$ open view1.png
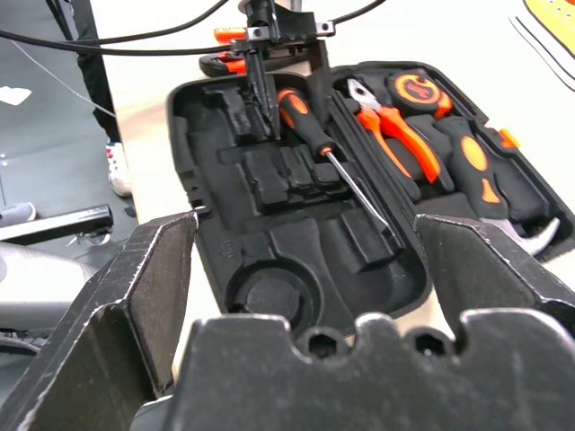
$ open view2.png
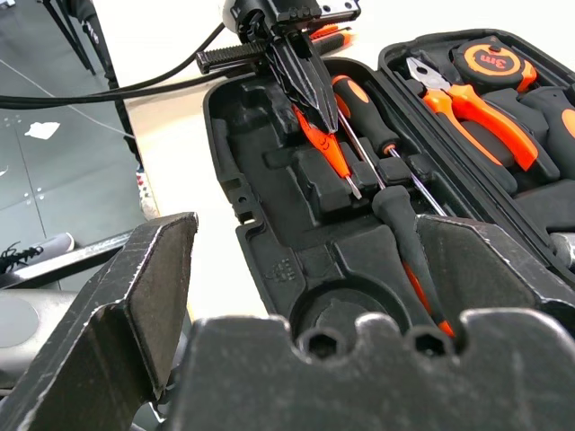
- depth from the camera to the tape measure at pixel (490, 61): 29.2 centimeters
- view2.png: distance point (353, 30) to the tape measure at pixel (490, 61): 14.0 centimeters
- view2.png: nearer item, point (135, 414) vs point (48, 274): point (135, 414)
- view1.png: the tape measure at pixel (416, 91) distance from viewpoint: 34.8 centimeters
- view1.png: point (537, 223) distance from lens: 28.0 centimeters
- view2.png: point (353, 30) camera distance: 36.9 centimeters
